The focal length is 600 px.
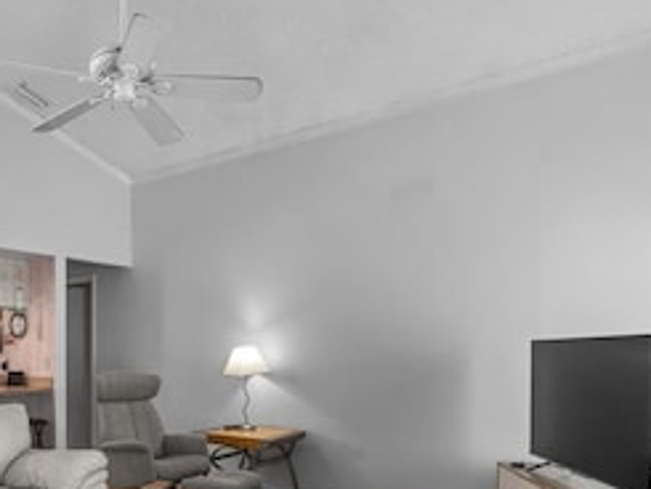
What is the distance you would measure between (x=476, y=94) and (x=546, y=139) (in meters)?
0.52

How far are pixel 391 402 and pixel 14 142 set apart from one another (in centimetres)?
354

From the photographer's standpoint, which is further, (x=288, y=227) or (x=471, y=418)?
(x=288, y=227)

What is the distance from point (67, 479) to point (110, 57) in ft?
6.71

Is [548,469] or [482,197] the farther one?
[482,197]

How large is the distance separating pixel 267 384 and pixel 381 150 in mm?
1941

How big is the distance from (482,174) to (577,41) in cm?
81

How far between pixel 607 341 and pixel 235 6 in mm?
2588

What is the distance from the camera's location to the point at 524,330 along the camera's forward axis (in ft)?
13.9

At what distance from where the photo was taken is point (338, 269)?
189 inches

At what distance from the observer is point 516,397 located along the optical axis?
4.20 meters

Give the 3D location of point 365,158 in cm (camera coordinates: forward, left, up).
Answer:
(485, -18, 57)

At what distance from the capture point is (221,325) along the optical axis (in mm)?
5179

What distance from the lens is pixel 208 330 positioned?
5.22m

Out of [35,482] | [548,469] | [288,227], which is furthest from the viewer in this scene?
[288,227]

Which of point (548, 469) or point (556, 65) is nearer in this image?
point (548, 469)

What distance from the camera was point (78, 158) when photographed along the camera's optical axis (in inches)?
207

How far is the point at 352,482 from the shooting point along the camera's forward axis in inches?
176

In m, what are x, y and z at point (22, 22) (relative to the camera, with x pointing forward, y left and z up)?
(3.73, 1.93, 1.41)

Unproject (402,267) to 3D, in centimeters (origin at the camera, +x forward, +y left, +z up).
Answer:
(461, -45, -21)

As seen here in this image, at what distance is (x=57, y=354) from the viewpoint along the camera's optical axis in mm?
4848

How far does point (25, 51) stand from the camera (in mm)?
3995

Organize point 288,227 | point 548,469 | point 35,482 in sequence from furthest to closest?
1. point 288,227
2. point 548,469
3. point 35,482
